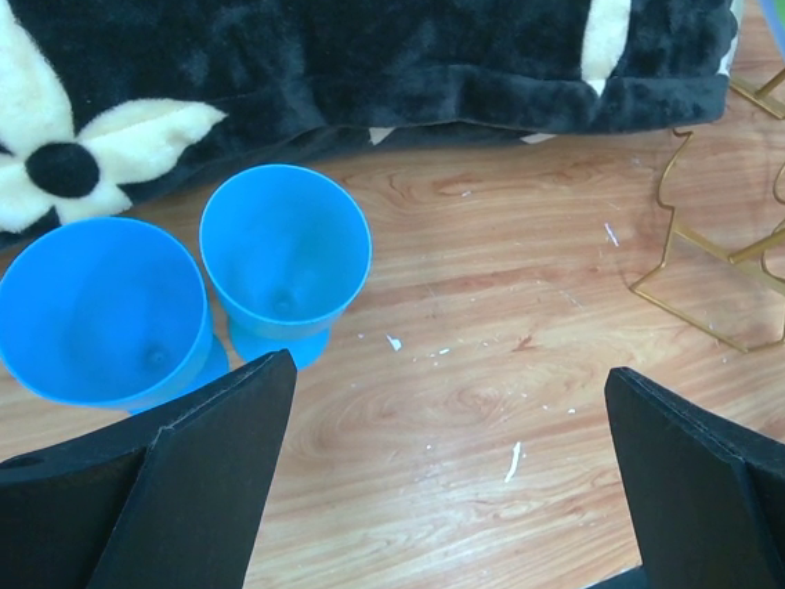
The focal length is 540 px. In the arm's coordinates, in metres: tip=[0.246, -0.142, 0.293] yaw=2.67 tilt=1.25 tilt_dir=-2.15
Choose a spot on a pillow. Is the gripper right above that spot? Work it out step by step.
Pillow: pixel (145, 78)
Spot straight below the gripper: (334, 456)
Gap right in the picture: about -0.132 m
Gap up in the picture: about 0.169 m
Picture right, in the arm's axes = (cos(yaw), sin(yaw)) = (cos(2.67), sin(2.67)) = (-0.891, 0.454)
Picture up, in the arm's axes = (-sin(yaw), cos(yaw)) = (-0.454, -0.891)
Move = gap right * picture right + gap up * picture up = -0.132 * (-0.891, 0.454) + 0.169 * (-0.454, -0.891) = (0.041, -0.211) m
New position = tip + move = (0.246, -0.142) + (0.041, -0.211) = (0.287, -0.353) m
Distance to move = sqrt(0.041^2 + (-0.211)^2) = 0.215 m
Lined up (within 0.02 m)? 0.215 >= 0.02, so no
